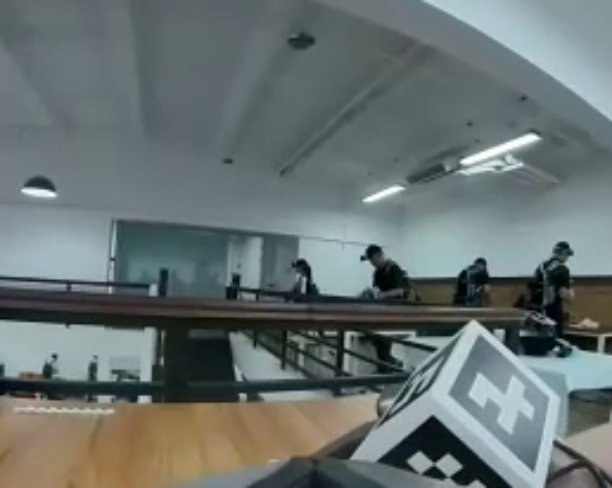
**How far is it from the spot at pixel x=22, y=67 over to the spot at pixel x=257, y=432?
1: 5.19 m
2: 22.27 m
3: 13.70 m
4: 8.43 m**
1

**How far is it from the spot at pixel x=499, y=41 over to the spot at pixel x=74, y=84?
1: 8.76 m
2: 15.67 m
3: 4.90 m**
3

**How far is it from the spot at pixel x=10, y=275 over to the spot at pixel x=321, y=46?
1: 3.39 m
2: 6.15 m**
2

**Identify the one closer to the camera: the spot at pixel x=257, y=432 or the spot at pixel x=22, y=67.
1: the spot at pixel x=22, y=67
2: the spot at pixel x=257, y=432**
2

